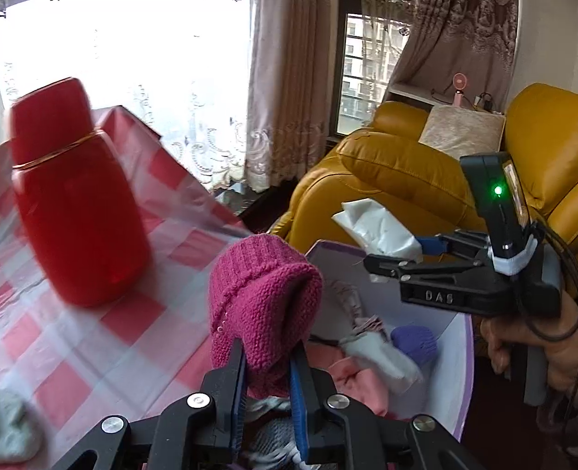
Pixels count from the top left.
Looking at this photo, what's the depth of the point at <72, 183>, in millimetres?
It's roughly 182 millimetres from the lens.

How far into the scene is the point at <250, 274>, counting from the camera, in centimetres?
Close to 11.4 centimetres.

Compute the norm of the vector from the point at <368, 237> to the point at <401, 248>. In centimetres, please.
About 3.3 centimetres apart.

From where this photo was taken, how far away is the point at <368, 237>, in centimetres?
It's about 26.6 centimetres away.

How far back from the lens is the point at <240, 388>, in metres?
Estimated at 0.076 metres.

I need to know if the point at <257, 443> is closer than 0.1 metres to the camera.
No

